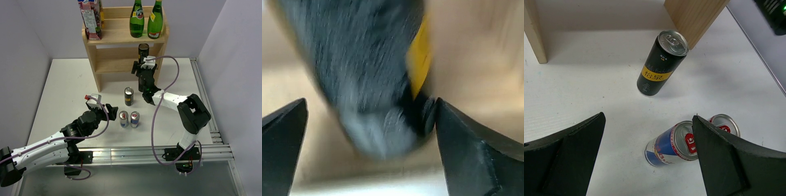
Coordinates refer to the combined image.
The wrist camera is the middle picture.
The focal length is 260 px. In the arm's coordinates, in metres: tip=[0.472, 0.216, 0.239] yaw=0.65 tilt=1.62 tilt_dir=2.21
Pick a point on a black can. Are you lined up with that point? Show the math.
Black can: pixel (353, 29)
Going straight down, the gripper lands at: (375, 123)
Gap right in the image ≈ 0.010 m (measured in the arm's xy plane; from this camera angle, the point appears left of the landing spot)
Gap up in the image ≈ -0.023 m (measured in the arm's xy plane; from this camera angle, the point appears above the landing spot)
Image right, in the arm's axes = (cos(yaw), sin(yaw)) = (cos(0.65), sin(0.65)) = (0.796, 0.605)
Image up, in the arm's axes = (-sin(yaw), cos(yaw)) = (-0.605, 0.796)
Move = gap right × image right + gap up × image up = 0.010 × (0.796, 0.605) + (-0.023) × (-0.605, 0.796) = (0.022, -0.012) m
New position = tip + move = (0.472, 0.216) + (0.022, -0.012) = (0.494, 0.204) m
Length of the move = √(0.022² + (-0.012)²) = 0.025 m
Lined up (within 0.02 m)? 0.025 ≥ 0.02, so no
